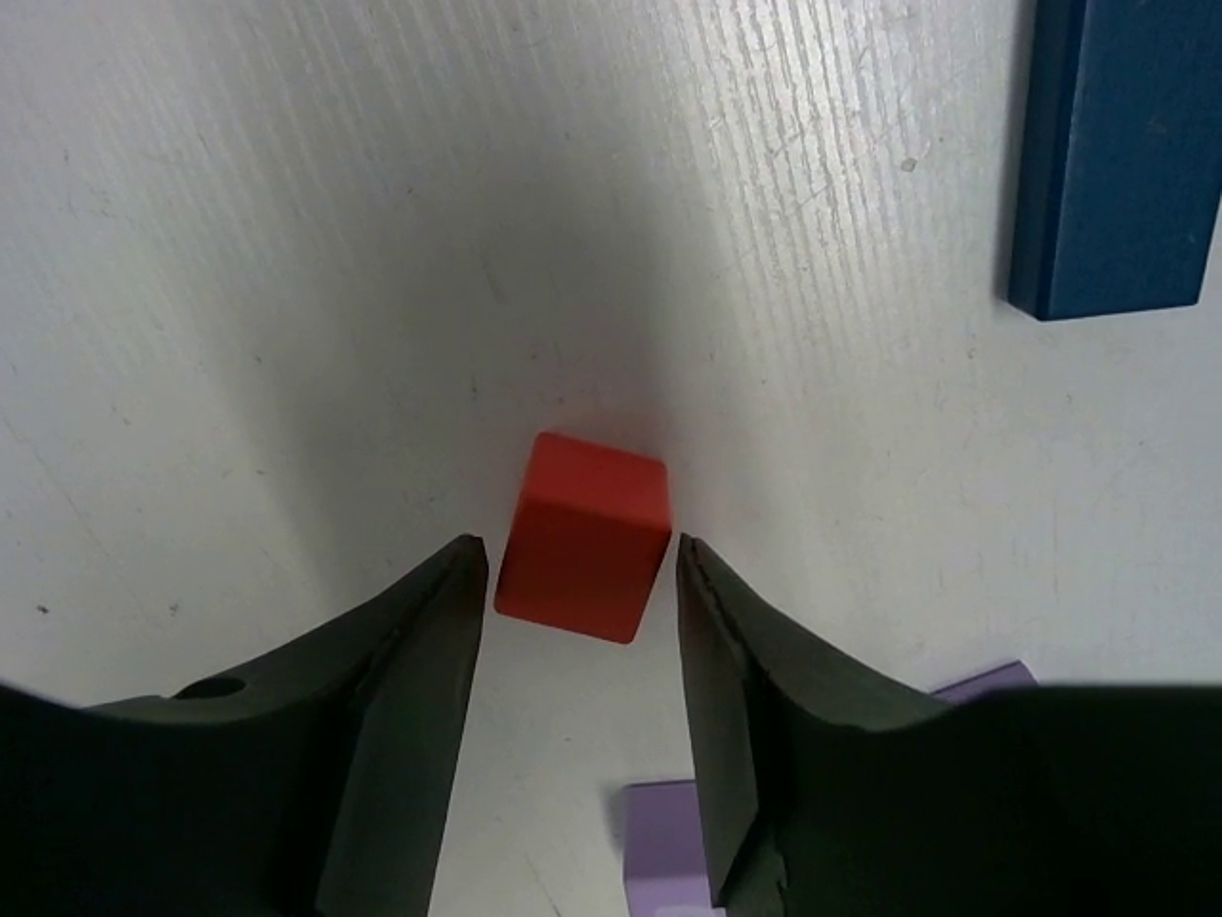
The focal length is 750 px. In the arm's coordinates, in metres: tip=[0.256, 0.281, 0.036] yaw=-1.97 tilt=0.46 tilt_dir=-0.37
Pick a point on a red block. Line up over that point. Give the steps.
Red block: at (592, 520)
Spot straight below the gripper: (579, 553)
Gap right in the picture ~ 0.003 m
Gap up in the picture ~ 0.011 m
Picture right, in the arm's axes = (cos(yaw), sin(yaw)) = (cos(-1.97), sin(-1.97)) = (-0.389, -0.921)
Picture up, in the arm's axes = (-sin(yaw), cos(yaw)) = (0.921, -0.389)
Move = gap right * picture right + gap up * picture up = 0.003 * (-0.389, -0.921) + 0.011 * (0.921, -0.389) = (0.009, -0.007) m
Target = tip + move = (0.256, 0.281) + (0.009, -0.007) = (0.265, 0.274) m
Distance to move = sqrt(0.009**2 + (-0.007)**2) = 0.011 m
Lined up already (within 0.02 m)? 0.011 < 0.02, so yes
